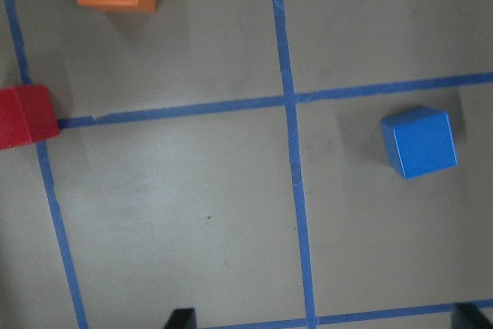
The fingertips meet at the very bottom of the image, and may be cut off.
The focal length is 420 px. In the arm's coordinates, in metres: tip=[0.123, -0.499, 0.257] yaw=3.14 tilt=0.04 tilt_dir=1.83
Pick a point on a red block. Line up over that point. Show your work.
Red block: at (29, 123)
Where the gripper would land: (299, 181)
Gap right in the image ≈ -0.235 m
Gap up in the image ≈ 0.068 m
Image right, in the arm's axes = (cos(yaw), sin(yaw)) = (cos(3.14), sin(3.14)) = (-1.000, 0.002)
Image up, in the arm's axes = (-sin(yaw), cos(yaw)) = (-0.002, -1.000)
Move = gap right * image right + gap up * image up = -0.235 * (-1.000, 0.002) + 0.068 * (-0.002, -1.000) = (0.235, -0.068) m
Goal = tip + move = (0.123, -0.499) + (0.235, -0.068) = (0.358, -0.567) m
Distance to move = sqrt(0.235^2 + (-0.068)^2) = 0.245 m
Already lined up (within 0.02 m)? 0.245 >= 0.02, so no
